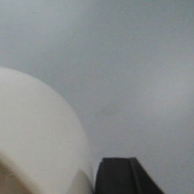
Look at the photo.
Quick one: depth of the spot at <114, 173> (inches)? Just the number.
4.2
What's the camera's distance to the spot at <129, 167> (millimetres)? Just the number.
111
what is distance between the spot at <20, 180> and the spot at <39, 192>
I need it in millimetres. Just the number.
52
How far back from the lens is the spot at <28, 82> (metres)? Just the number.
0.368
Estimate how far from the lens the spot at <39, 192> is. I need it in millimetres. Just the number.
99
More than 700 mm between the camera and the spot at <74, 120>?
no
